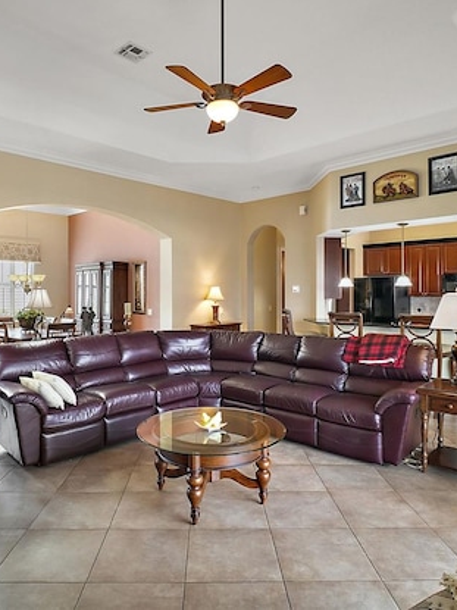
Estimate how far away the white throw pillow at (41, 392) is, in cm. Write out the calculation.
Endpoints: (22, 376), (63, 409)
Physical span: about 44.2 cm
Apparent span = sqrt((63 - 22)^2 + (409 - 376)^2) = 53 px
Focal length: about 430 px
Depth = focal length * physical span / apparent span = 430 * 44.2 / 53 = 358.6 cm
